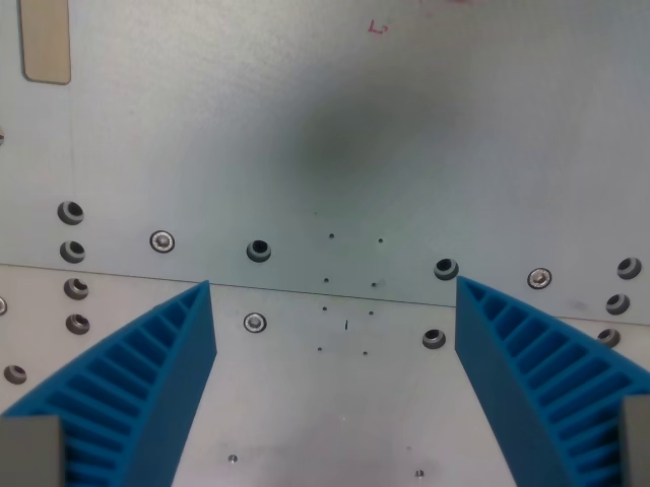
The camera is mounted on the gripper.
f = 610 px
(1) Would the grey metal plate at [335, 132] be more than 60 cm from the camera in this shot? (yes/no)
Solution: No.
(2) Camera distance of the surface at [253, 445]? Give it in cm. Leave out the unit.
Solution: 52.3
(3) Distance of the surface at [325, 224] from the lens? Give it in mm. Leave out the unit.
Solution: 449
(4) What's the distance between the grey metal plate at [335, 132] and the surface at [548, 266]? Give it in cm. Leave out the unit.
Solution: 19.0
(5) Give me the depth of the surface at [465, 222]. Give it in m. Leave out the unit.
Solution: 0.449
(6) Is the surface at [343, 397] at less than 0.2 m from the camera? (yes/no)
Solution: No.
